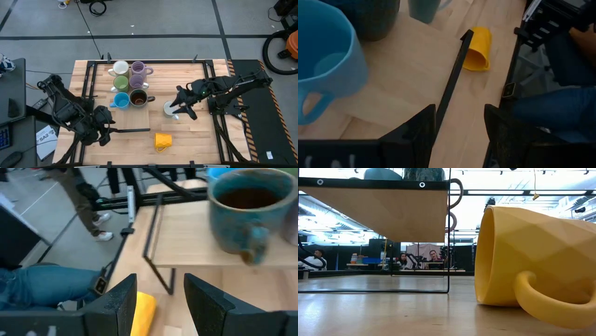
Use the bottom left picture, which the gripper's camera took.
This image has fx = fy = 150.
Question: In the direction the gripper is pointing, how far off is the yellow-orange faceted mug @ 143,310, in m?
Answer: About 0.170 m, forward only.

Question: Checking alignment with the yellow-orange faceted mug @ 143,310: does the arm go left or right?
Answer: Pretty sure it's left.

